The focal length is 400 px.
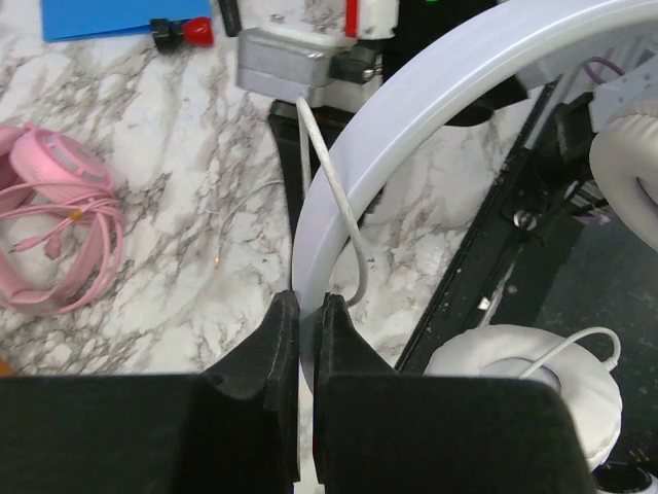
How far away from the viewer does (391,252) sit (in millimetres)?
534

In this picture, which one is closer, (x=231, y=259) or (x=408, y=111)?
(x=408, y=111)

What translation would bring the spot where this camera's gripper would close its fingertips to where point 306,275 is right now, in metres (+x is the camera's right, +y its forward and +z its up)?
(-0.001, -0.029, 0.012)

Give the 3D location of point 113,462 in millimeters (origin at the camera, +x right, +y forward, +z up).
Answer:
(-16, 29, -15)

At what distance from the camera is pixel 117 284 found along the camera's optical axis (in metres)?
0.50

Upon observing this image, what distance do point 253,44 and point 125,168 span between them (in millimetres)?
428

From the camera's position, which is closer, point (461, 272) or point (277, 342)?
point (277, 342)

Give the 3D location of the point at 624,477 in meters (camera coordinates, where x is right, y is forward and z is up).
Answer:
(0.332, 0.454, -0.256)

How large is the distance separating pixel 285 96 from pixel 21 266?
489 mm

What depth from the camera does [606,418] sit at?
173mm

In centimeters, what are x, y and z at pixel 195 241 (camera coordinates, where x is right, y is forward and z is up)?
(-17.5, 51.4, 1.4)

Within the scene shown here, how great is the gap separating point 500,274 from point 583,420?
39.0 centimetres

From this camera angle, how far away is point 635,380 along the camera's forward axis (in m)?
0.53

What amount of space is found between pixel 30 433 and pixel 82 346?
54.1 cm

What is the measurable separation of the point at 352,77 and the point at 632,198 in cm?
12.4

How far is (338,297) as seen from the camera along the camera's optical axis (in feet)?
0.44

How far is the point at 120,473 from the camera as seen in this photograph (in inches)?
1.13

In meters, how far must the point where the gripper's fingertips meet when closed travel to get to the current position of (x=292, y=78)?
0.10

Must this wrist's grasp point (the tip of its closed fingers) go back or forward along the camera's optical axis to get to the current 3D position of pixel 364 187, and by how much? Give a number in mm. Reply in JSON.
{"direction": "back", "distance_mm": 45}

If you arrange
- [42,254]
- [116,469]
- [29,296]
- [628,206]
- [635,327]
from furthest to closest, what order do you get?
[635,327] → [42,254] → [29,296] → [628,206] → [116,469]

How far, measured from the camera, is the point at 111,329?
0.49 m

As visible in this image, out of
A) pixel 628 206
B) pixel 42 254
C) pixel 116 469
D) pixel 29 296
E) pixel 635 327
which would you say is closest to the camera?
pixel 116 469

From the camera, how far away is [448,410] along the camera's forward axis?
3.2 centimetres

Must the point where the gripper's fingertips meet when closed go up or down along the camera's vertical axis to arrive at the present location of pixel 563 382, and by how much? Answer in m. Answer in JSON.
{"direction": "down", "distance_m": 0.041}

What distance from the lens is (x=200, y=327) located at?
0.50 meters

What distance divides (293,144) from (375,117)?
0.12 metres
